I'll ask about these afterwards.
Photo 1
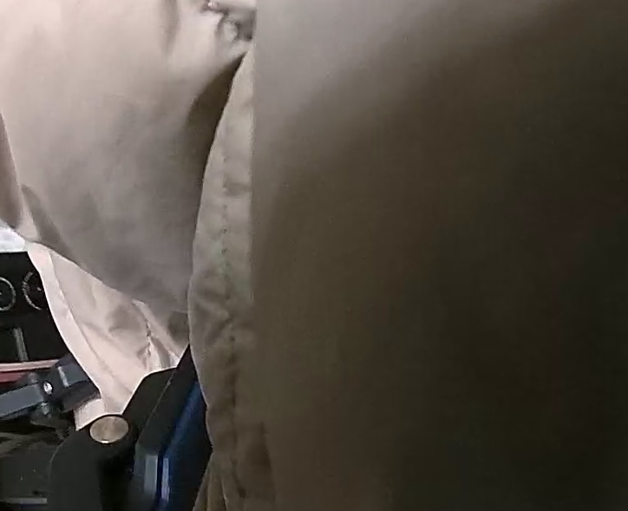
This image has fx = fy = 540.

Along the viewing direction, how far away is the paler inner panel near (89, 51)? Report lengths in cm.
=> About 10.9 cm.
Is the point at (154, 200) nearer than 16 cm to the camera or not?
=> Yes
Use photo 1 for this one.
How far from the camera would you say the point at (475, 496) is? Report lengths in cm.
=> Approximately 6.3 cm.
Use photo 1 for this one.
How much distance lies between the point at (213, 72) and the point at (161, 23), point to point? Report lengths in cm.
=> Just about 1.7 cm.
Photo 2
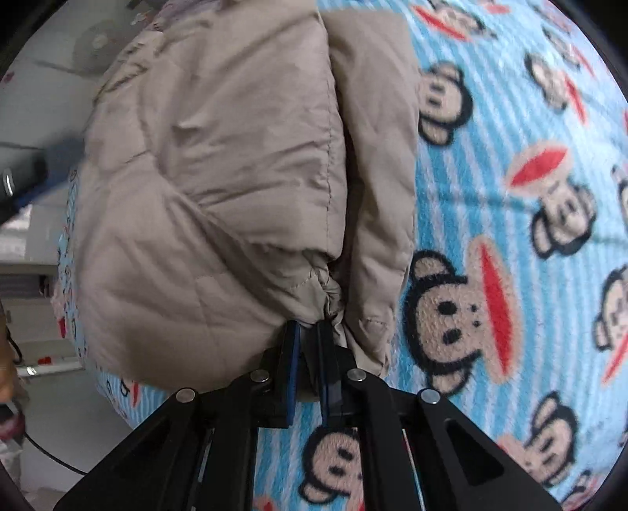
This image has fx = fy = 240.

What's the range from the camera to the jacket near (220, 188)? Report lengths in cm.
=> Around 10.9 cm.
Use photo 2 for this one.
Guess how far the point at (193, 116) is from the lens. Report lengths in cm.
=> It's roughly 10.1 cm from the lens.
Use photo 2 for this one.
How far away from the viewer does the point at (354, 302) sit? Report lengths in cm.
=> About 11.0 cm.
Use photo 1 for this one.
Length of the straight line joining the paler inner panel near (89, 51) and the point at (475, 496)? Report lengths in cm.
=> Roughly 11.6 cm in a straight line.
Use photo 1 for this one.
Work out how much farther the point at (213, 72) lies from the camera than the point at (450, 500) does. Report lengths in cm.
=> I'd say 3.8 cm.
